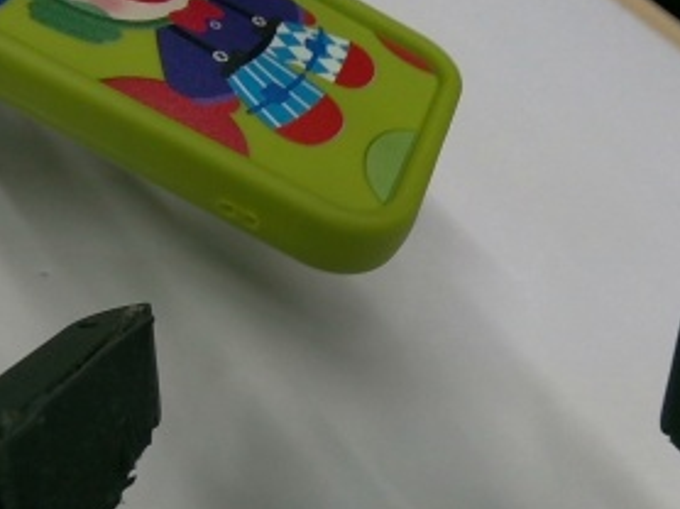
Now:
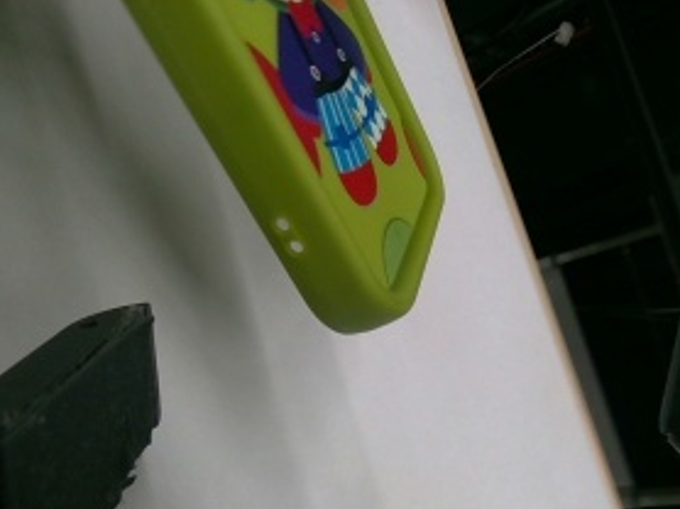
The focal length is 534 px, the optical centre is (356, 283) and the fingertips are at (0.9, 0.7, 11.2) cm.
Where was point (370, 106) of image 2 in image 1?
[317, 45]
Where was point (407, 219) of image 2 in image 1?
[404, 125]
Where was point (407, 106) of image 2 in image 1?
[378, 19]
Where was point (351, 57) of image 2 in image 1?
[274, 16]
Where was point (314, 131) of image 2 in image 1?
[229, 108]
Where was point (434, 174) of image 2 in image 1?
[442, 65]
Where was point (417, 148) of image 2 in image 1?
[409, 50]
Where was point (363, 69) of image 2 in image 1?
[298, 17]
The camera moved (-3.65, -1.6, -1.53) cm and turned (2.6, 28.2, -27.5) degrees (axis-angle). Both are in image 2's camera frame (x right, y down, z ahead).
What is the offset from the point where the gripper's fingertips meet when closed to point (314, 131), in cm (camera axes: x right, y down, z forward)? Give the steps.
Match in image 1: (229, 108)
Lens distortion: small
Corrected for the turn = (229, 108) rotated by (-2.6, -28.2, 27.5) degrees = (29, -21)
Disparity in x = 29 − 314 = -285 px
Pixels from centre = 29 − 356 = -327 px
Depth = (focal length × move right − pixels from centre × move ahead) / disparity = (534 × (-3.65) − (-327) × (-1.53)) / (-285) = (-1949.1 − 500.31) / (-285) = -2449.41 / (-285) = 8.6 cm
Right of the camera = (x − centre x) × depth / focal length = (314 − 356) × 8.6 / 534 = -0.7 cm
Down from the camera = (y − centre y) × depth / focal length = (131 − 283) × 8.6 / 534 = -2.4 cm
From the fingertips = (right, down, depth) − fingertips = (-0.7, -2.4, 8.6) − (0.9, 0.7, 11.2) = (-1.6, -3.1, -2.6) cm
Between the fingers? no
